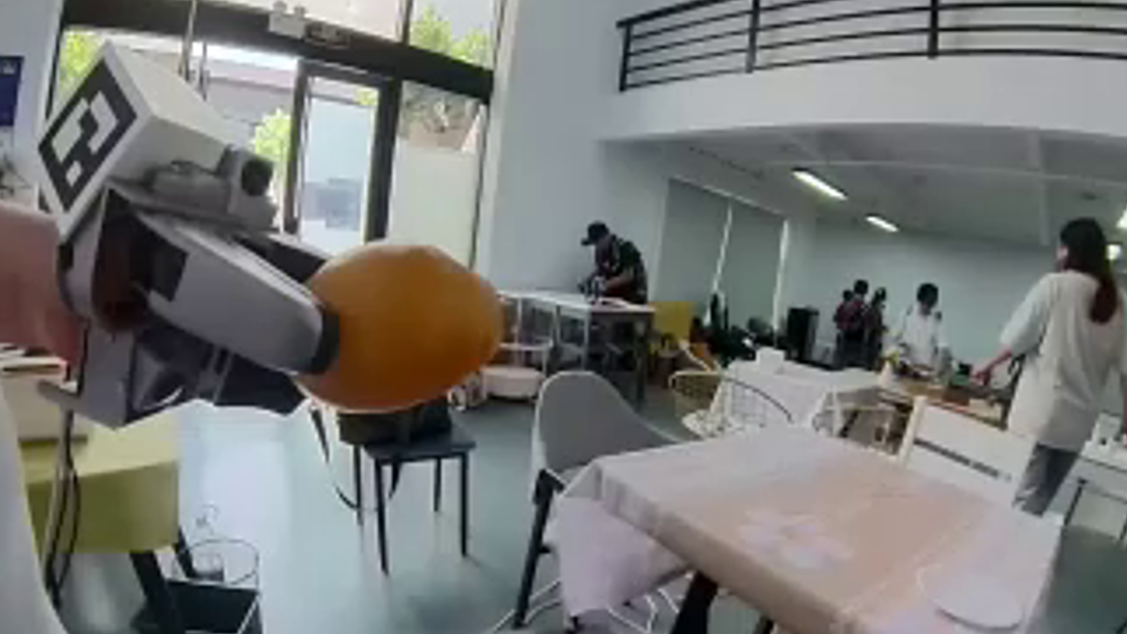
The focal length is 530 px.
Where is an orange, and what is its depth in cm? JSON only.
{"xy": [400, 327], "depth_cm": 18.5}
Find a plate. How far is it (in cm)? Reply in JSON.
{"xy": [1002, 614], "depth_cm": 56.5}
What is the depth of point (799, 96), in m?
3.82
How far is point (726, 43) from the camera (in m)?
4.38
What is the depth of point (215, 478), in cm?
220.6
